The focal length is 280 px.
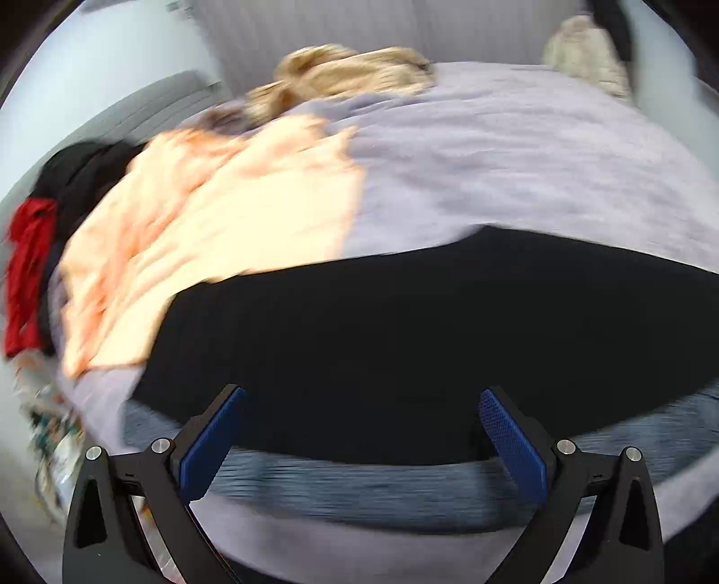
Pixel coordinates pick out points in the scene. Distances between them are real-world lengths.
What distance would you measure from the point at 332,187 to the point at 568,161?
33.0cm

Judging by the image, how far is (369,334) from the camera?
172 millimetres

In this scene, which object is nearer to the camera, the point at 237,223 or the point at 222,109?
the point at 237,223

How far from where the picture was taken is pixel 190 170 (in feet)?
1.403

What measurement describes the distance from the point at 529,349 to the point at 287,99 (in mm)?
741

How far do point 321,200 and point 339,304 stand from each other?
0.624ft

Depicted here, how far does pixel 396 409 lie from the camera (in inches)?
5.57

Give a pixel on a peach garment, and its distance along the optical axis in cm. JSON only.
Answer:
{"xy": [216, 225], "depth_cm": 35.4}

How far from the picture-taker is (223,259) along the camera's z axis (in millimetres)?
302

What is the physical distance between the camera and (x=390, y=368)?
6.13 inches

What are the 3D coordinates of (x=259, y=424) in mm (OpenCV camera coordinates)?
(-64, 74, 153)

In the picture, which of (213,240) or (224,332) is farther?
(213,240)

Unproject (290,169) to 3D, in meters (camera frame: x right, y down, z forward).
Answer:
(-0.116, -0.225, 0.408)

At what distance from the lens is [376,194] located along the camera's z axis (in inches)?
12.01

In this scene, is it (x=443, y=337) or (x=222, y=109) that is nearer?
(x=443, y=337)

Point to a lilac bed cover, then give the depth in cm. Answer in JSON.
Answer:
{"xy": [517, 157], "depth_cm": 28.8}

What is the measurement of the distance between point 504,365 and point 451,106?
0.475 metres

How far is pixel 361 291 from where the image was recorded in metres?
0.192

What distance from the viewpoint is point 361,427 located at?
0.140m

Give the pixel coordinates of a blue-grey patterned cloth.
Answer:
[369, 490]
